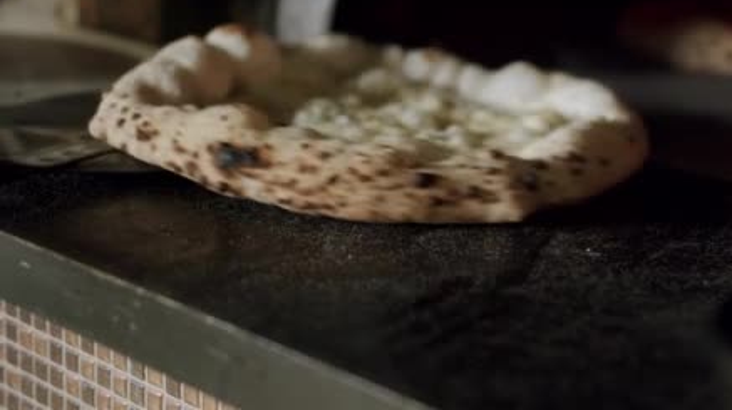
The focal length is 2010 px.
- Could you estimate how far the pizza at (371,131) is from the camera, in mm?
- 1110 mm
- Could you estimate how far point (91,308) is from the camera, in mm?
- 972 mm
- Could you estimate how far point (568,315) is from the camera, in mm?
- 941 mm
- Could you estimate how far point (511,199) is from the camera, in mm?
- 1025 mm
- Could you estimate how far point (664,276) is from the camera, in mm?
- 987 mm
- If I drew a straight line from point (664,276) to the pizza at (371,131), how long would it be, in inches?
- 8.2 in
